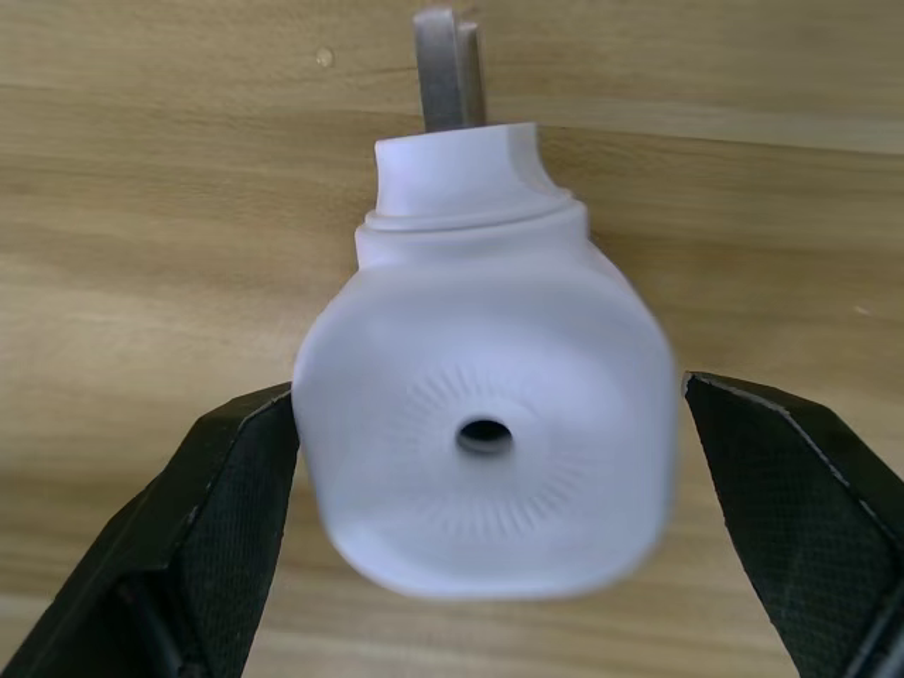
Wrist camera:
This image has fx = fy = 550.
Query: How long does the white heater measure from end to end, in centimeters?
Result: About 7.6 centimeters.
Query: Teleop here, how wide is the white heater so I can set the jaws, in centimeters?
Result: About 4.7 centimeters.
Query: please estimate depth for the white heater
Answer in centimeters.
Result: About 8.6 centimeters.
